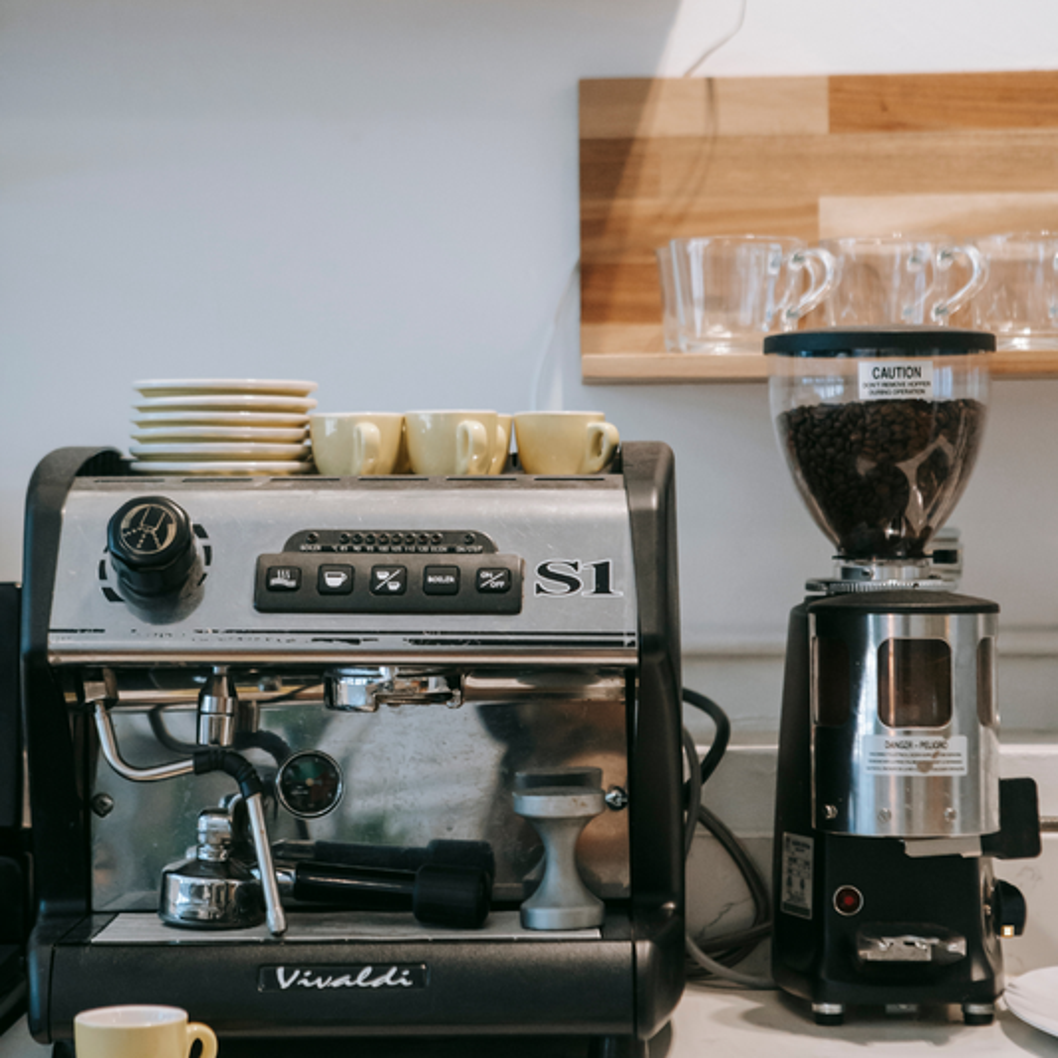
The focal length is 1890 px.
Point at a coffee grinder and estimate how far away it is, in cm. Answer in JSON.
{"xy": [890, 685], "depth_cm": 115.6}
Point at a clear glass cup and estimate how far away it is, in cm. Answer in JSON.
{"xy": [737, 290], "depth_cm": 133.8}
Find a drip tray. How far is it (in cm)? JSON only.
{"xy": [330, 931], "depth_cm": 109.9}
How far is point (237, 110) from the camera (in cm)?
147.6
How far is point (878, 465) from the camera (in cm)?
122.4
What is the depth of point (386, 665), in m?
1.084
